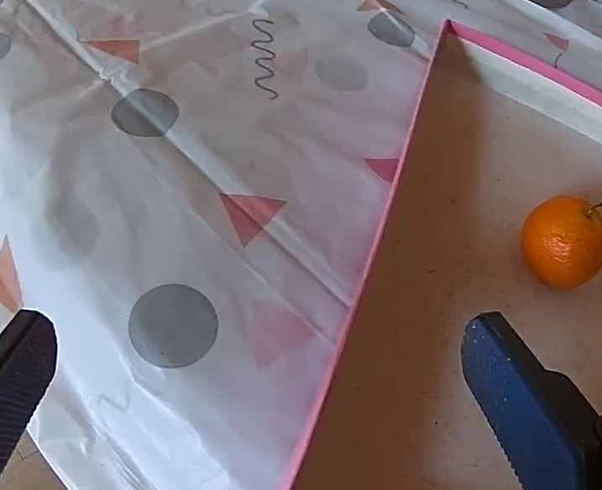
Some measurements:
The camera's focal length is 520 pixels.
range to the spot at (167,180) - 20 centimeters
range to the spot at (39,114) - 20 centimeters
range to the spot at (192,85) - 23 centimeters
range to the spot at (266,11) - 28 centimeters
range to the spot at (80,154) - 20 centimeters
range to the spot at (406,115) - 26 centimeters
